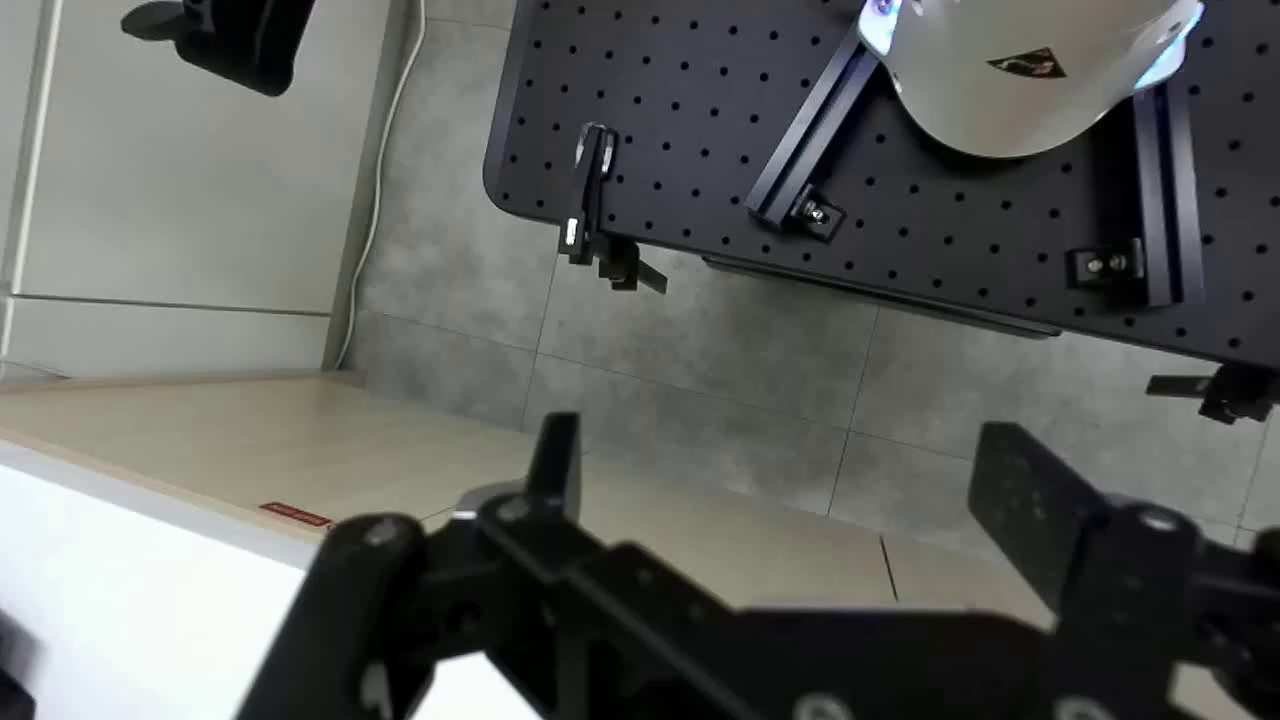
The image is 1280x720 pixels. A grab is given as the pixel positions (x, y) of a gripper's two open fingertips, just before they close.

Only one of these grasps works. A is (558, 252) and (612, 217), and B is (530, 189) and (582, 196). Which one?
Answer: A

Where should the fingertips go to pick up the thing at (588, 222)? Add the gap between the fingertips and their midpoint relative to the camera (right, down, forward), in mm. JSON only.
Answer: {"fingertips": [[565, 192], [615, 201]], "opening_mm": 41, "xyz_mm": [-42, -127, 559]}

